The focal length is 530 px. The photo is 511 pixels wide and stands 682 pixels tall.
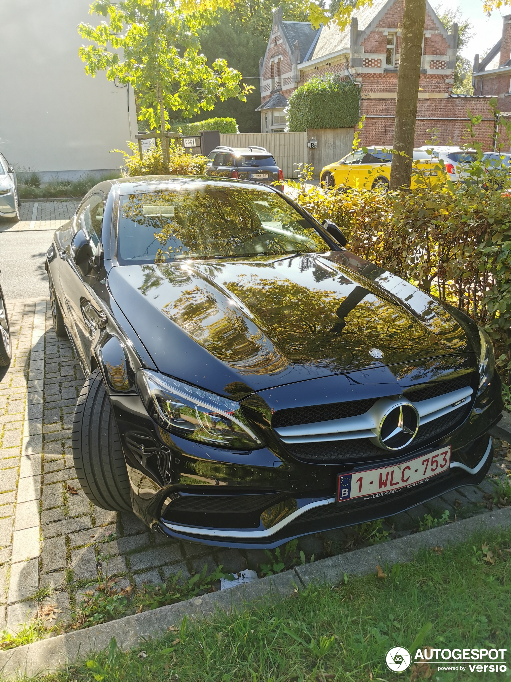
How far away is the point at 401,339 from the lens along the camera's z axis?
2520 mm

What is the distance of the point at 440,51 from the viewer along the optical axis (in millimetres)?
27906

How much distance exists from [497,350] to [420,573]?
6.68 feet

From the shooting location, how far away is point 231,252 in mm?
3436

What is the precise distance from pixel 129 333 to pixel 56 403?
1.91 meters

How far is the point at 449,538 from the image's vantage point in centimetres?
250

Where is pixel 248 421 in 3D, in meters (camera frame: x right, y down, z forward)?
(-0.03, 0.31, 2.07)

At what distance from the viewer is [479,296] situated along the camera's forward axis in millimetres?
3834

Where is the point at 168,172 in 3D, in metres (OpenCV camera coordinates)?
(-2.01, -3.90, 12.33)

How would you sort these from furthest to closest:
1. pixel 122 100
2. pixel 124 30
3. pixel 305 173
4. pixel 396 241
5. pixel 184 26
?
pixel 122 100 > pixel 124 30 > pixel 184 26 > pixel 305 173 > pixel 396 241

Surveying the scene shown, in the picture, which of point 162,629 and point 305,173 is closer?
point 162,629

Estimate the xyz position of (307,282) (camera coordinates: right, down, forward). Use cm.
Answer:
(30, -34, 309)

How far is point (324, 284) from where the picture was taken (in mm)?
3076

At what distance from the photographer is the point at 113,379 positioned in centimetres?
240

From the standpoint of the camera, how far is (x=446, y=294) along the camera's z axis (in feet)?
14.3

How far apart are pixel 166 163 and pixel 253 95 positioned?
35.5m

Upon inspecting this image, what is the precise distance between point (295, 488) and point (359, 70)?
28.4 meters

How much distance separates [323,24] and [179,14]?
6.45 metres

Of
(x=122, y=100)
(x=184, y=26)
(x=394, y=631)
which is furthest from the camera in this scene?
(x=122, y=100)

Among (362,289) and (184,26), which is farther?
(184,26)

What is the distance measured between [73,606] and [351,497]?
1258 mm

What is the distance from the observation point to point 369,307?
282 centimetres
